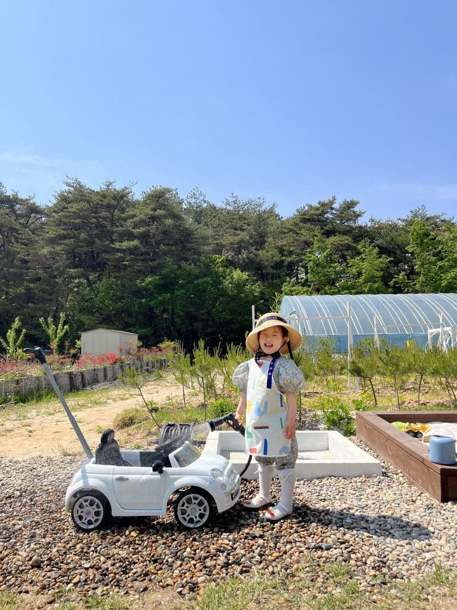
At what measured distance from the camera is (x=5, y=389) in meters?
10.7

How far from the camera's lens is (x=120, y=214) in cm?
2817

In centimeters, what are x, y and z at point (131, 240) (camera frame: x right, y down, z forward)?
(-546, -360, 2666)

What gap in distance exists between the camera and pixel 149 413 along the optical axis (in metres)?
7.94

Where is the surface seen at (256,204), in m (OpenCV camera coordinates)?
(2.26, -8.07, 37.94)

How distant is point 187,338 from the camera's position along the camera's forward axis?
91.5 feet

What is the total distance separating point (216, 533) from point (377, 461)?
1.89m

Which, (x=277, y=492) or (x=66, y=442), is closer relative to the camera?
(x=277, y=492)

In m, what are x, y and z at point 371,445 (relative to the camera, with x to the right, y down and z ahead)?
(1.60, 1.57, 5.28)

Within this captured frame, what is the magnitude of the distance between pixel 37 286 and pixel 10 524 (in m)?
23.8

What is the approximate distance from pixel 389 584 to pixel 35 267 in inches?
1064

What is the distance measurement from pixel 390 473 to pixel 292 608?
2.42 meters

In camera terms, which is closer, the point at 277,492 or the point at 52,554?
the point at 52,554

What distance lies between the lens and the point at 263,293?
27875mm

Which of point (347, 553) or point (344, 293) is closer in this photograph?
point (347, 553)

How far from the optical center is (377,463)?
14.1 feet

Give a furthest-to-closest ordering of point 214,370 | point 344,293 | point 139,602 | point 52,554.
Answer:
point 344,293
point 214,370
point 52,554
point 139,602

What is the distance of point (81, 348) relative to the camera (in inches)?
804

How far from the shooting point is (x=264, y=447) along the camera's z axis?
3307 mm

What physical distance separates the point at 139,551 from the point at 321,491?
1.63 metres

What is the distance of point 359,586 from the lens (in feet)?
7.98

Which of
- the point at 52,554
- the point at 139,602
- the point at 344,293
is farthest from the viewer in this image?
the point at 344,293

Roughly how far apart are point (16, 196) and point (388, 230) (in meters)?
22.7
